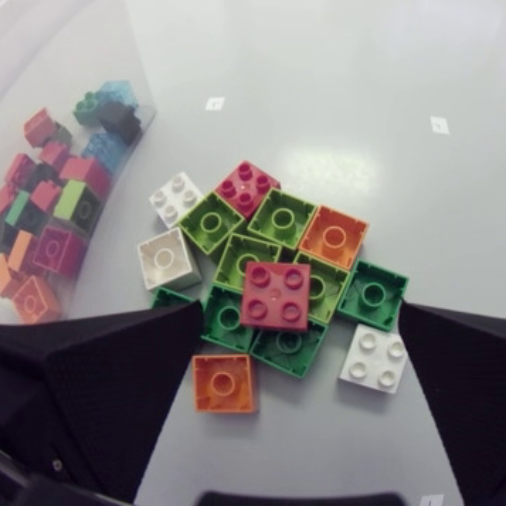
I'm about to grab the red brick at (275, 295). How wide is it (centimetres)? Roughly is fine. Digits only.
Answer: 3
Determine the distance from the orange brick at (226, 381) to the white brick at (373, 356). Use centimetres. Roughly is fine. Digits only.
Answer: 8
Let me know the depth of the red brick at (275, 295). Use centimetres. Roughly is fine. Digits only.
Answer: 15
